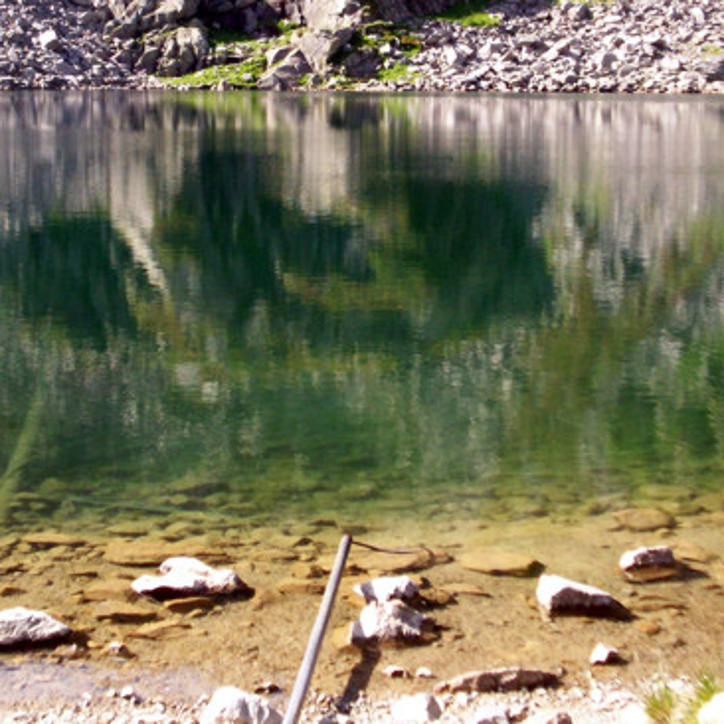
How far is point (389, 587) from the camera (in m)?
6.08
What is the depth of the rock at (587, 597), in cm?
638.0
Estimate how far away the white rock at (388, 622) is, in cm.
580.6
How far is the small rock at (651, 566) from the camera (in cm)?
695.9
